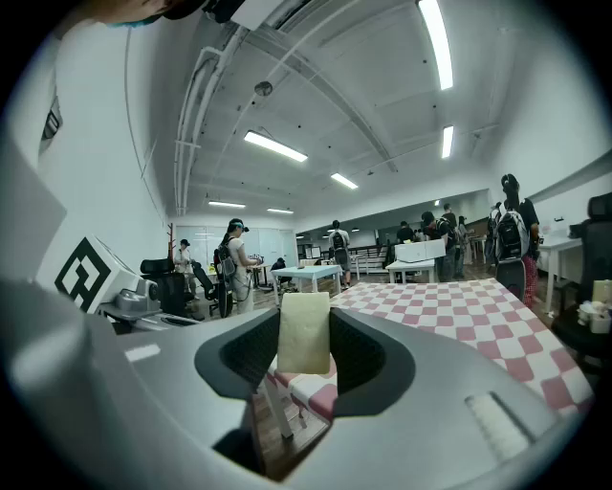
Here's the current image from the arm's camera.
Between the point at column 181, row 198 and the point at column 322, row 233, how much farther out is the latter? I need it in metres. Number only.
2.60
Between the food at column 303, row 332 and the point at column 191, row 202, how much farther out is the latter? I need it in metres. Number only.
4.33
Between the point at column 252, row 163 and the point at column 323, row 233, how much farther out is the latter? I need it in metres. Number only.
2.22
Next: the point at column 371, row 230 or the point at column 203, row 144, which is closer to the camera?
point at column 203, row 144
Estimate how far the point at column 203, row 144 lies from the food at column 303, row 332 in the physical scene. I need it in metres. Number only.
3.96
